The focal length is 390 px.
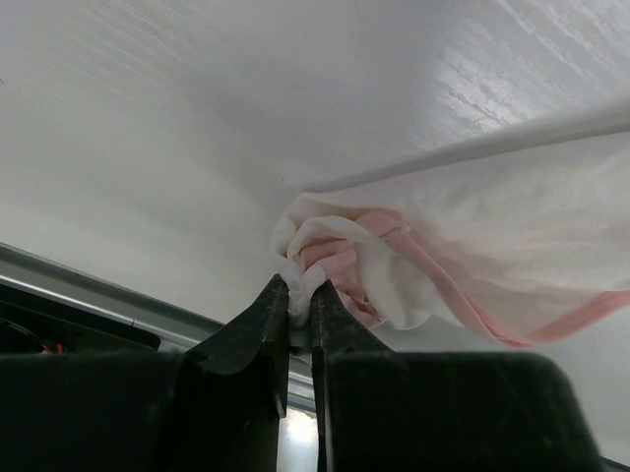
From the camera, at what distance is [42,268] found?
21.5 cm

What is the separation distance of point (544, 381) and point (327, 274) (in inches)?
4.46

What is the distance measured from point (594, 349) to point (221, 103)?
0.228 m

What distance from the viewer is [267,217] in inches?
6.27

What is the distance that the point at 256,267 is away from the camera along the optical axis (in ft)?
0.619

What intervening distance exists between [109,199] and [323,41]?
0.113 m

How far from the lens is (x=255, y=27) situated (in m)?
0.101

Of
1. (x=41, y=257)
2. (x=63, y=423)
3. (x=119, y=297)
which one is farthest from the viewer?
(x=119, y=297)

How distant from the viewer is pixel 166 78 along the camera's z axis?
0.115m

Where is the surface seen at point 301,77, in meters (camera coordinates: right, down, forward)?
(-0.005, -0.047, 0.110)

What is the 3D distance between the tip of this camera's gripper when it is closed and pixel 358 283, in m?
0.027

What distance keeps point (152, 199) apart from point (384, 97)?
10.2 centimetres

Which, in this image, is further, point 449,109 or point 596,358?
point 596,358

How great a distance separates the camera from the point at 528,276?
160 mm

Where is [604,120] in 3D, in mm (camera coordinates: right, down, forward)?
(83, -35, 110)

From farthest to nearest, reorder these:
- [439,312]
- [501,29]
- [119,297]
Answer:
[119,297] → [439,312] → [501,29]

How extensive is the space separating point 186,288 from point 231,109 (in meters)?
0.122

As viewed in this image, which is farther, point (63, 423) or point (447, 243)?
point (447, 243)

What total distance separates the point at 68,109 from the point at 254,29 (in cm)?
7.3

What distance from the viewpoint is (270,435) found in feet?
0.297

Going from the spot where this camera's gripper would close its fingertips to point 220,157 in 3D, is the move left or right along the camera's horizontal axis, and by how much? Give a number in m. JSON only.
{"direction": "left", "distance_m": 0.029}

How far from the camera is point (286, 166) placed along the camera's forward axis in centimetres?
13.7

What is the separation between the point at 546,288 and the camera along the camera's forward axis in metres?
0.163

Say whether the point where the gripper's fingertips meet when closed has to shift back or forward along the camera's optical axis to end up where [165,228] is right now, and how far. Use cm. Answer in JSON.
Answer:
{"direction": "forward", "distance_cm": 2.3}

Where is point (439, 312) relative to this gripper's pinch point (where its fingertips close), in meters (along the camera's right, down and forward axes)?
(0.060, 0.016, 0.023)

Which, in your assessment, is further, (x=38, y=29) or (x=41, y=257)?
(x=41, y=257)

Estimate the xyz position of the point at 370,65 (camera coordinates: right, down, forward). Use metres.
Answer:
(0.015, -0.048, 0.105)
